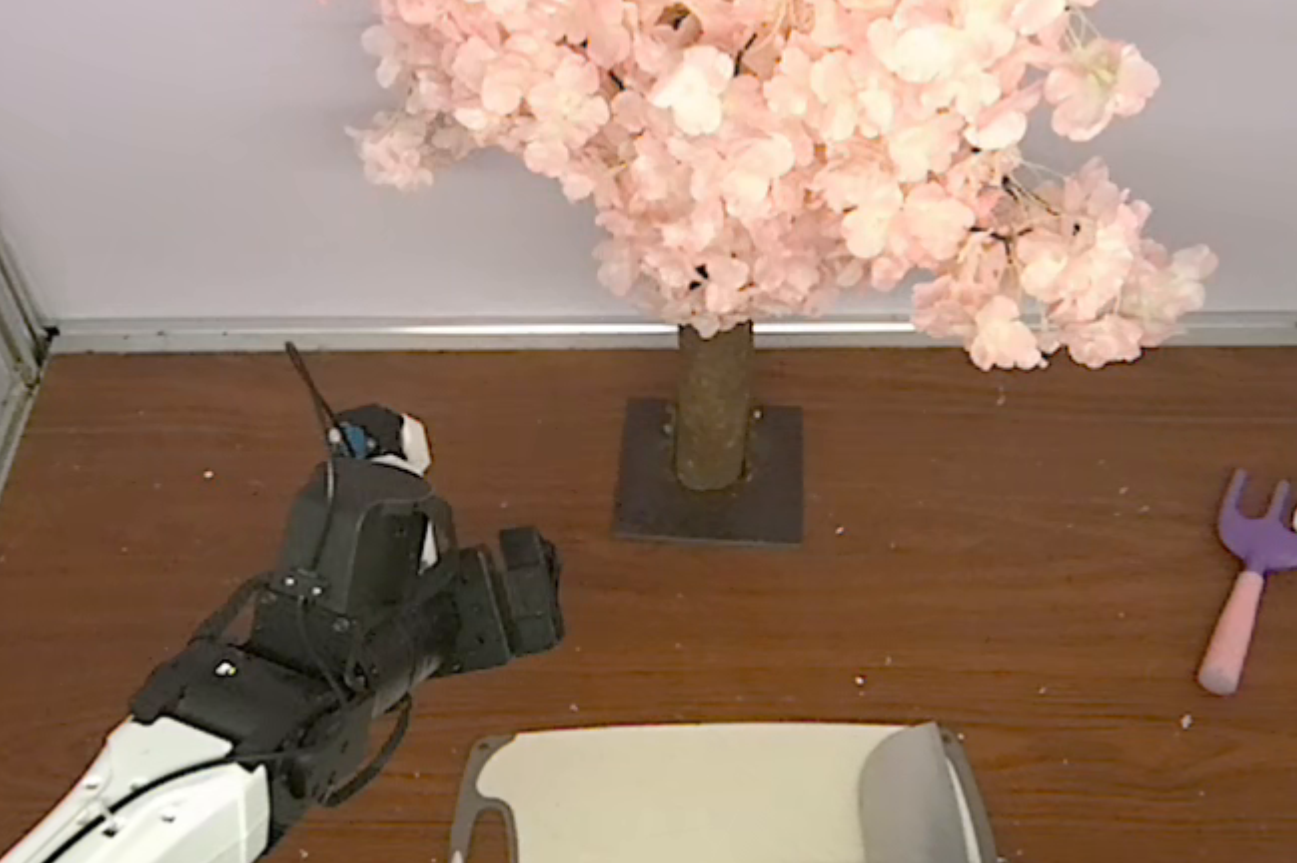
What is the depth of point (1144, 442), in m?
1.158
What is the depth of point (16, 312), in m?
1.239
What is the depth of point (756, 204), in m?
0.744
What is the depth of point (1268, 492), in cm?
110.5
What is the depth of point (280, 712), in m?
0.591
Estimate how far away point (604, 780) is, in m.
0.974
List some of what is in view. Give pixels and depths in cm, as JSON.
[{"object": "purple pink garden fork", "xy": [1272, 540], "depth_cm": 107.5}, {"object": "dark metal tree base plate", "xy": [652, 496], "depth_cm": 112.5}]
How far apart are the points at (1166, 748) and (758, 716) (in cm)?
27.7
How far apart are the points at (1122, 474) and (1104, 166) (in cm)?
40.9
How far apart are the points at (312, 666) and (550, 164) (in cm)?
30.3
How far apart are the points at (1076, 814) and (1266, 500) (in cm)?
30.7
